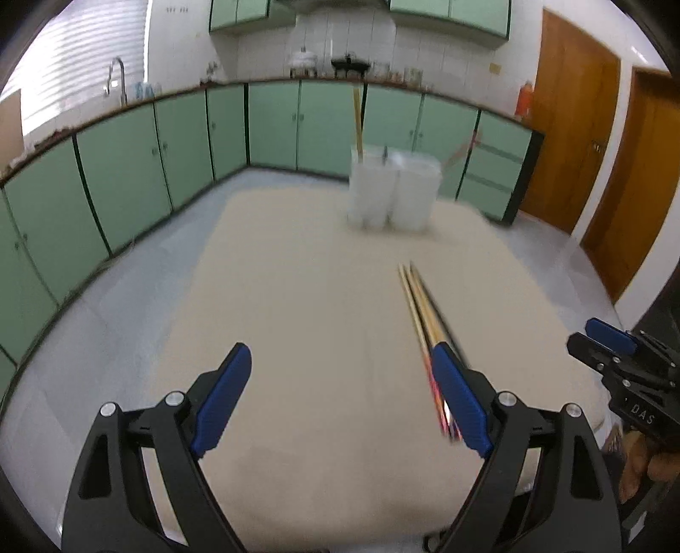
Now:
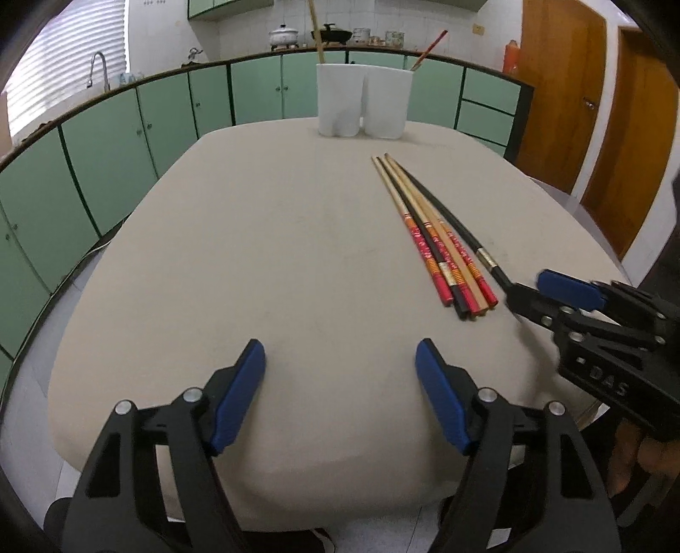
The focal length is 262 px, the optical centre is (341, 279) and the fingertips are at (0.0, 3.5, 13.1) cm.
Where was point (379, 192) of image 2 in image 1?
[400, 307]
